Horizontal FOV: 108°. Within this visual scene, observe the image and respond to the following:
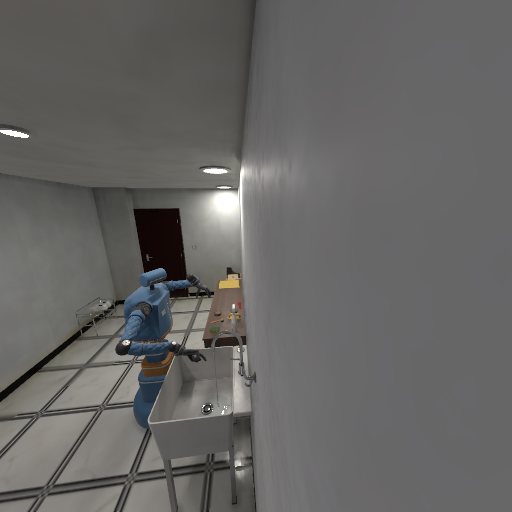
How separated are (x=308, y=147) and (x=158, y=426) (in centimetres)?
150.3

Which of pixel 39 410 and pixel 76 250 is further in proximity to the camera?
pixel 76 250

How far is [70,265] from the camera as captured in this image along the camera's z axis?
294.6 centimetres

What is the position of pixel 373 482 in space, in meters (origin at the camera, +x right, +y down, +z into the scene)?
(0.055, 0.105, 0.085)

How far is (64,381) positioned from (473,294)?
11.804 ft

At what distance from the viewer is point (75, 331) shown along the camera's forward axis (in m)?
2.986

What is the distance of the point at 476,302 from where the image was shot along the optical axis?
0.046 meters

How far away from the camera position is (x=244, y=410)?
1.092m

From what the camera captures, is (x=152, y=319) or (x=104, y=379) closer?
(x=152, y=319)

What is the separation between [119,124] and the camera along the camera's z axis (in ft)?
3.098

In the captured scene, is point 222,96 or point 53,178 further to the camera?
point 53,178

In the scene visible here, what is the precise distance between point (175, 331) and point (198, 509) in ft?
7.094

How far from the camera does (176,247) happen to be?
4.056 m

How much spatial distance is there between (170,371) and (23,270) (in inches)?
99.32

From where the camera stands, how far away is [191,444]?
111.5 centimetres

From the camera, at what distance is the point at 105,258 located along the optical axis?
375.0cm

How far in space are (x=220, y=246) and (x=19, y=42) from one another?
3.728 metres

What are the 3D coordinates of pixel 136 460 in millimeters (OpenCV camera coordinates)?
(-997, 1706, 1531)

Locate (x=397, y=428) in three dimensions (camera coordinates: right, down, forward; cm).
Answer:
(5.5, 6.7, 7.1)

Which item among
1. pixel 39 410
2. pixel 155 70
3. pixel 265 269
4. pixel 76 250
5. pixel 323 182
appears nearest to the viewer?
pixel 323 182

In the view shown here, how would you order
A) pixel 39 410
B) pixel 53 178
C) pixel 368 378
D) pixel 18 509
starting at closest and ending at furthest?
pixel 368 378 < pixel 18 509 < pixel 39 410 < pixel 53 178

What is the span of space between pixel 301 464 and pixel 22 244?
364.7 cm

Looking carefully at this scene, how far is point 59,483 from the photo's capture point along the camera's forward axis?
1.407 meters
